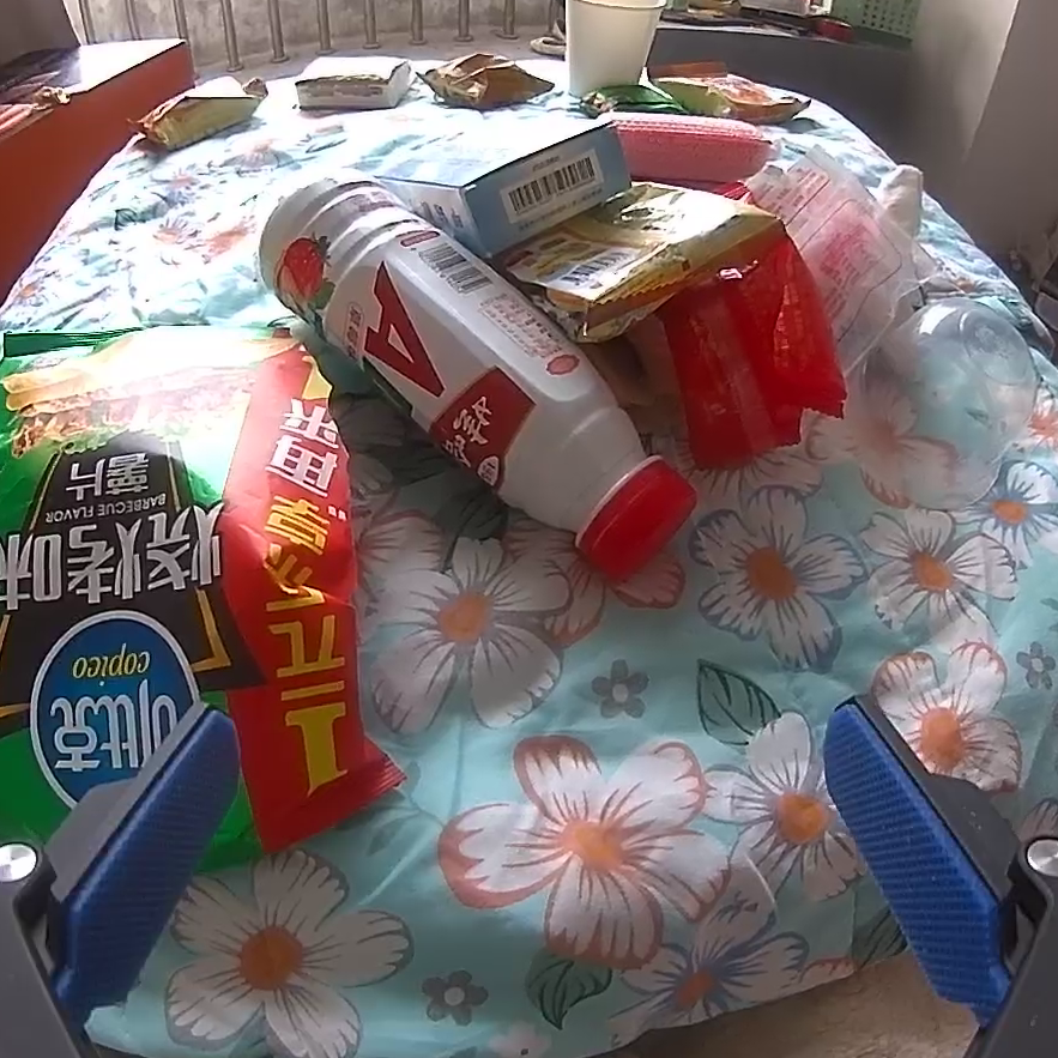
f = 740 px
Prompt: Which is it for the basket at (x=878, y=1) to reach the red cap at (x=652, y=499): farther from the camera, or closer to it? Answer in JSON.
Response: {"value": "closer"}

Prompt: To place the red cap at (x=652, y=499) at the basket at (x=878, y=1), would a person move it down or up in the picture? Answer in JSON.
Response: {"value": "up"}

Prompt: To get the basket at (x=878, y=1) over to the red cap at (x=652, y=499), would it have to go right or left in the image? Answer in JSON.
Response: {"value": "left"}

Prompt: Hey, quick question: would the red cap at (x=652, y=499) be narrow enough for the gripper if the fingers open to 2.1 inches? Answer in JSON.
Response: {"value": true}

